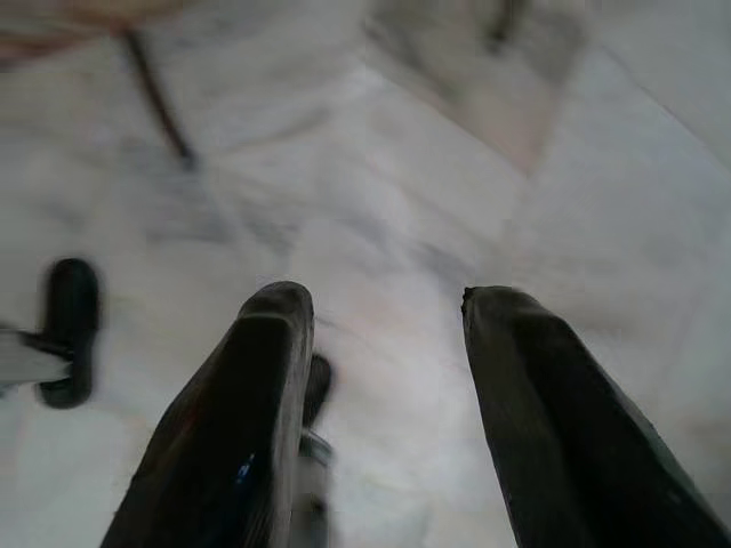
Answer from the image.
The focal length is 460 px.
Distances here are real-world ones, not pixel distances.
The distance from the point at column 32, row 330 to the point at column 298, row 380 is 678 mm.
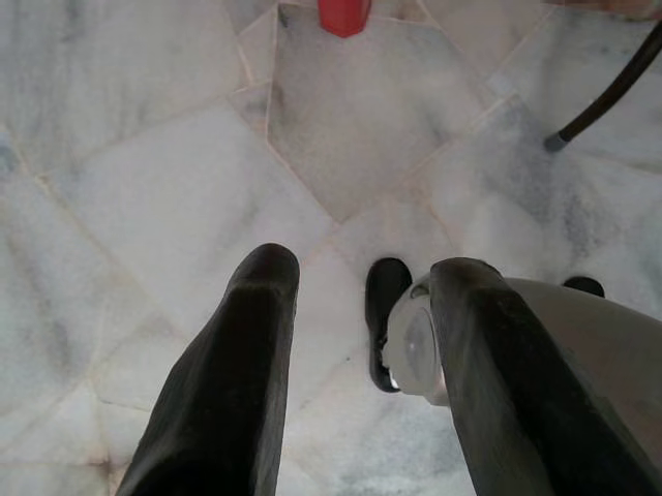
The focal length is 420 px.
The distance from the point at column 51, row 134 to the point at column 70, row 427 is 441 mm.
